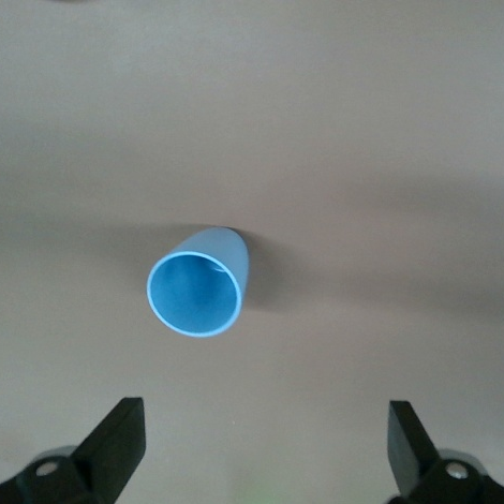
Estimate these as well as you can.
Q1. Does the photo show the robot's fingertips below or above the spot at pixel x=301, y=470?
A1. above

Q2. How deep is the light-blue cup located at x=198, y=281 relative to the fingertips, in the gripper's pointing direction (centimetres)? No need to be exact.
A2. 25 cm

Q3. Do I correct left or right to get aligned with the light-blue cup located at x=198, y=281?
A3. left

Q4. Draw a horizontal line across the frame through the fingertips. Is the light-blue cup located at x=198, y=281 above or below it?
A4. above

